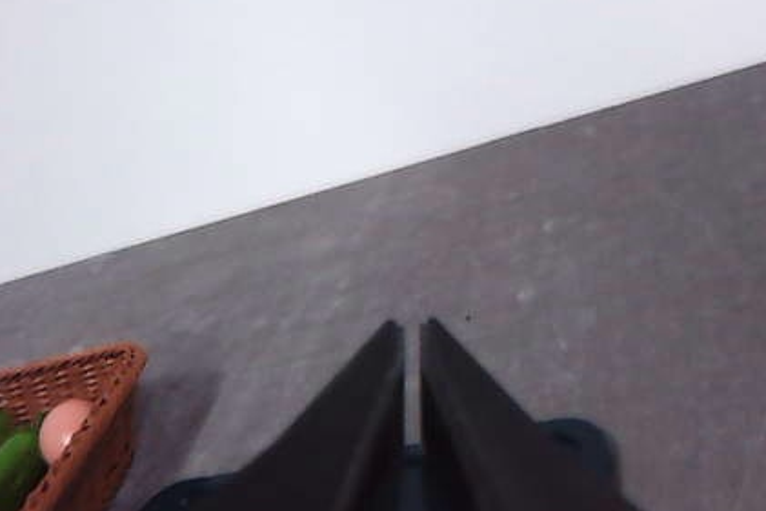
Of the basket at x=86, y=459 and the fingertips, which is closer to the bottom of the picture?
the basket at x=86, y=459

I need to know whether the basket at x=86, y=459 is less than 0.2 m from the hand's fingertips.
no

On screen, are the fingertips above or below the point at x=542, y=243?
below

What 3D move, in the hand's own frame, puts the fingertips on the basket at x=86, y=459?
0.177 m to the left / 0.252 m down / 0.256 m forward

